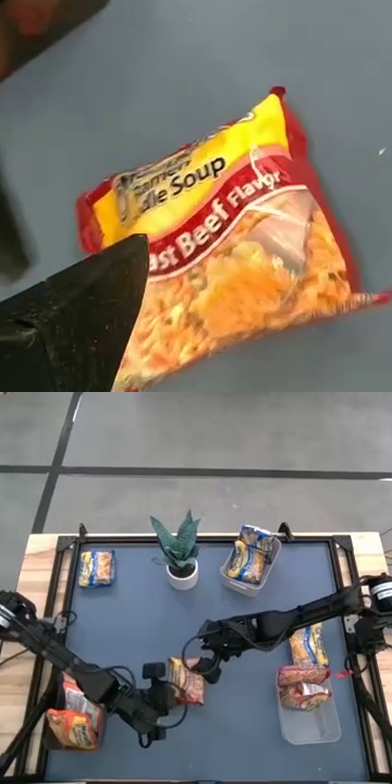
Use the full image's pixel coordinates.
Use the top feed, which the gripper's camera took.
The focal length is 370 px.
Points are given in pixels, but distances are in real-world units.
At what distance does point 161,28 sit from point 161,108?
62mm

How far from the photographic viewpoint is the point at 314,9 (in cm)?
20.0

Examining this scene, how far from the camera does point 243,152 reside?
16.1 cm

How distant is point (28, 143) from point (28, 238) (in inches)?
2.97

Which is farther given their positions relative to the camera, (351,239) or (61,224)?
(61,224)

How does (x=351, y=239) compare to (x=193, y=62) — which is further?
(x=193, y=62)

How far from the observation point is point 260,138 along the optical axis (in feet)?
0.529

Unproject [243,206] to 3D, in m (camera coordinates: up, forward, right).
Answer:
(-0.004, 0.155, 0.020)

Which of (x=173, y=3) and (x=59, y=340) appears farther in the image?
(x=173, y=3)

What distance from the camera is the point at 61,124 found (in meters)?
0.288

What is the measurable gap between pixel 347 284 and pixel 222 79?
13.8cm

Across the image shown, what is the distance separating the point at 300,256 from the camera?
0.145m

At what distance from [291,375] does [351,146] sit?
10.9 cm

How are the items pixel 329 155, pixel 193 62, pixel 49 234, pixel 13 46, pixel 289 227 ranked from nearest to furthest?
pixel 289 227 → pixel 329 155 → pixel 193 62 → pixel 49 234 → pixel 13 46

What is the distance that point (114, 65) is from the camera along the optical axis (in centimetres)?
27.5

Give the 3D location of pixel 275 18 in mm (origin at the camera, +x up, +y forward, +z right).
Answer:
(103, 212, 46)

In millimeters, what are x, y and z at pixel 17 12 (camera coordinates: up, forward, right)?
(135, 290, -129)

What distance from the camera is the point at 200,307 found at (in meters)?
0.155

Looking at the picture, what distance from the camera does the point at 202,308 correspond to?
0.506ft

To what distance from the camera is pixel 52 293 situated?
0.074 meters

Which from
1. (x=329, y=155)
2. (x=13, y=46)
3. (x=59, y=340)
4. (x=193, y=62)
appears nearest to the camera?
(x=59, y=340)

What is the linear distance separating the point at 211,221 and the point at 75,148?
0.151 m

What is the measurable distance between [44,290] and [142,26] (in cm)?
23.9
